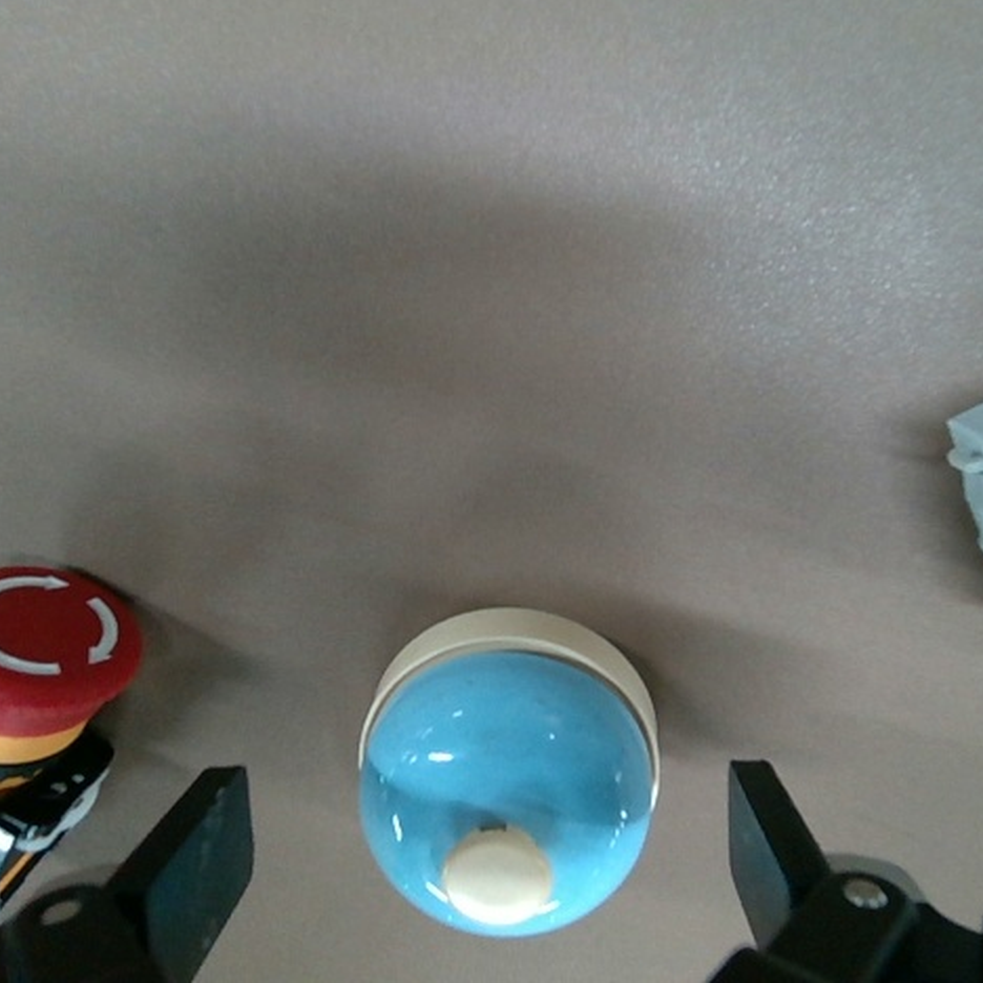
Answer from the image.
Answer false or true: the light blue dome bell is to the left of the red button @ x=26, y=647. false
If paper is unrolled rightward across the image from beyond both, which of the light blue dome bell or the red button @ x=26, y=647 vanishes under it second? the light blue dome bell
